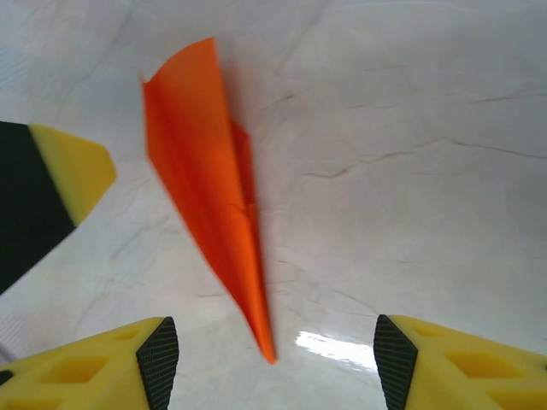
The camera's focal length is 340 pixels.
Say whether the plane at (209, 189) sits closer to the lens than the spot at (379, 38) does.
no
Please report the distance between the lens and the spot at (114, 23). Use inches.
~12.1 in
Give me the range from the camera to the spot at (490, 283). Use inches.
~5.0 in
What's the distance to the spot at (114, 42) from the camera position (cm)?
~30.6 cm
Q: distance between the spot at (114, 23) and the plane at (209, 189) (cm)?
~21.5 cm
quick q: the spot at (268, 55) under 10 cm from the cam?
no
